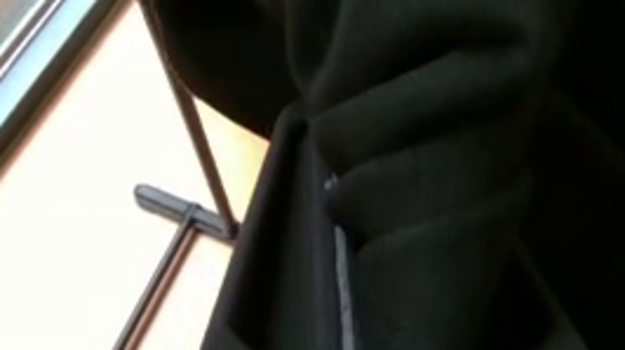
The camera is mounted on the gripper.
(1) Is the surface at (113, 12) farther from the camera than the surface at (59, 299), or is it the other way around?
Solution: surface at (113, 12)
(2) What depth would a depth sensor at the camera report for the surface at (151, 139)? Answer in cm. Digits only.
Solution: 146
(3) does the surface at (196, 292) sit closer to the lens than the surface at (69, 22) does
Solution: yes
